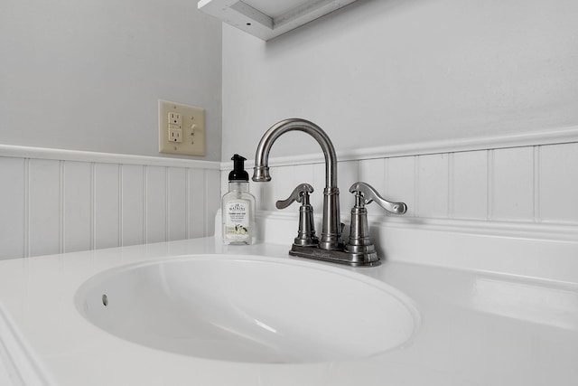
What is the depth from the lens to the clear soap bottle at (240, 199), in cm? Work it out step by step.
Edges: (239, 155), (237, 244)
Real size across the view ≈ 20.8 cm
Size in pixels = √((239 - 237)² + (244 - 155)²) = 89 px
Focal length ≈ 340 px
Depth = focal length · real size / size in pixels = 340 · 20.8 / 89 = 79.5 cm
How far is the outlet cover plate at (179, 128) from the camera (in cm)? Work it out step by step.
Edges: (181, 104), (181, 155)
Real size across the view ≈ 14.0 cm
Size in pixels = 155 - 104 = 51 px
Depth = focal length · real size / size in pixels = 340 · 14.0 / 51 = 93.3 cm
